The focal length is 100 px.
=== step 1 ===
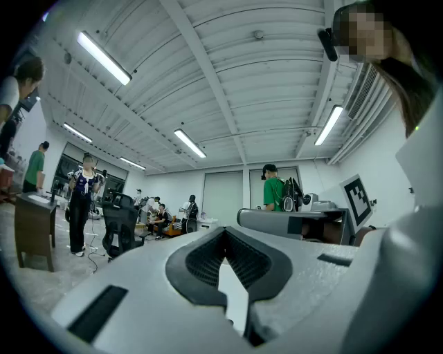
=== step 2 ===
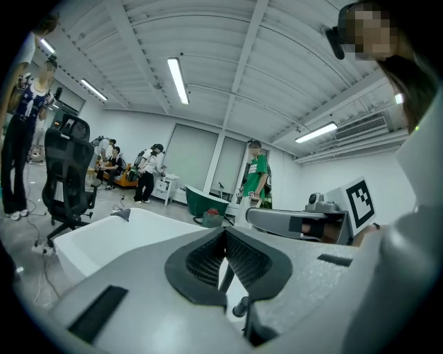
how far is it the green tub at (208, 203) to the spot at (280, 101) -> around 2.91 m
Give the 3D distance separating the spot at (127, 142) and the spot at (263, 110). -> around 4.64 m
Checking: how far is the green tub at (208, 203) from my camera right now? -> around 2.59 m
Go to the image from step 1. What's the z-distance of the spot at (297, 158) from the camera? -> around 3.03 m
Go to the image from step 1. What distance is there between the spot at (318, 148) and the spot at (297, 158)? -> around 0.77 m
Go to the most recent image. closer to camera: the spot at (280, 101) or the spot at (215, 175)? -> the spot at (280, 101)
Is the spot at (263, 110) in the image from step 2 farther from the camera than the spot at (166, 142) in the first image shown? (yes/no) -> no
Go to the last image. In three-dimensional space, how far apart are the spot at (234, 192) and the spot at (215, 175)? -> around 0.88 m
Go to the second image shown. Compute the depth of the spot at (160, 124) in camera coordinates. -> around 3.22 m
